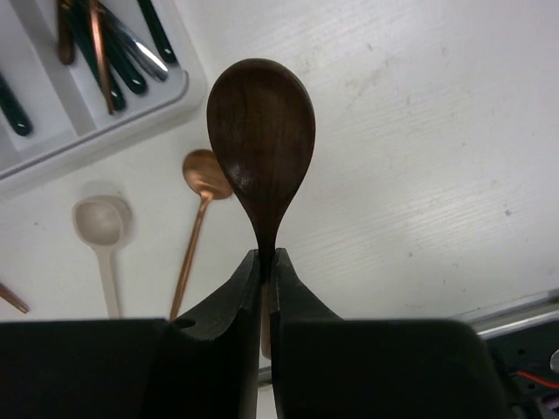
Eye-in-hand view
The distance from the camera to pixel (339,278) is 323 mm.
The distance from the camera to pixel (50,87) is 291 mm.
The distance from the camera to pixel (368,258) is 316 mm.
